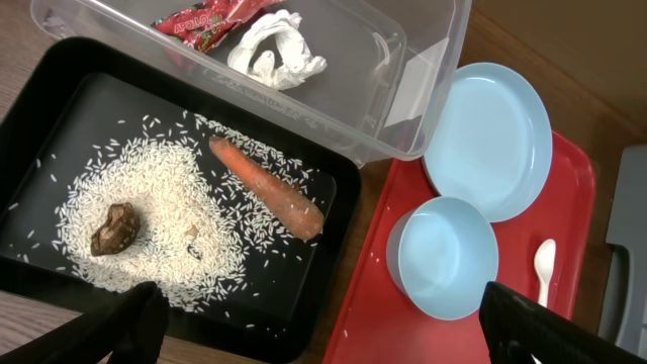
The TCP reaches the black tray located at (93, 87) after a tool-frame translation of 198 mm to the left, 23 mm up and 216 mm forward.
